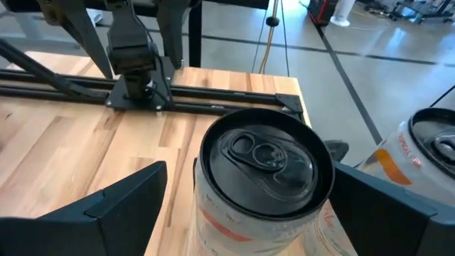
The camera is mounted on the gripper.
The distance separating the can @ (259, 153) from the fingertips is 0.016 m.
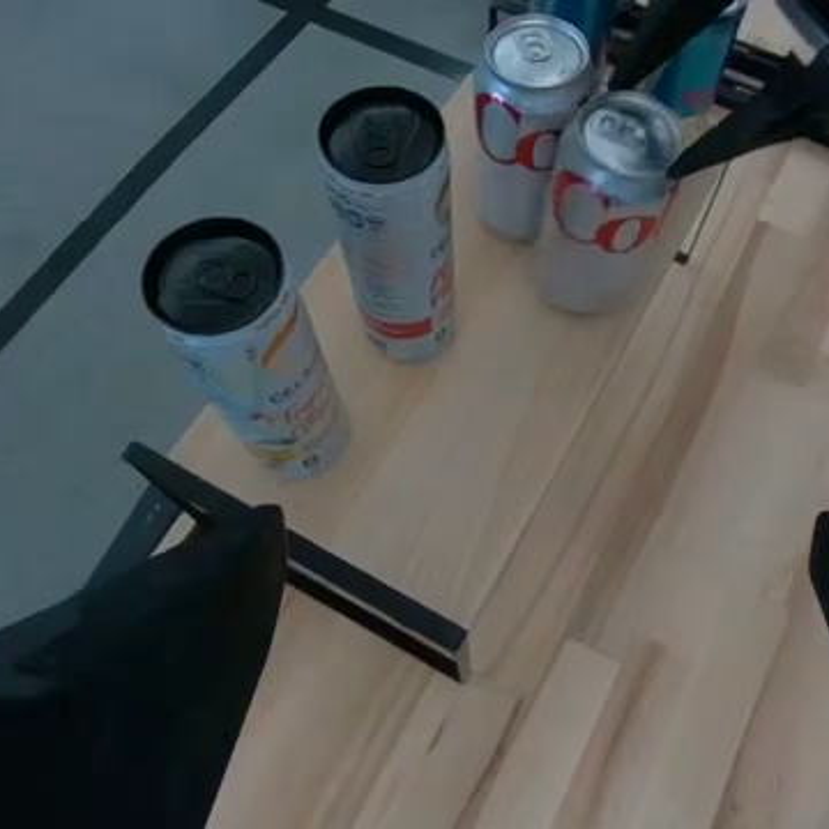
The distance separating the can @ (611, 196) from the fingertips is 0.296 m.
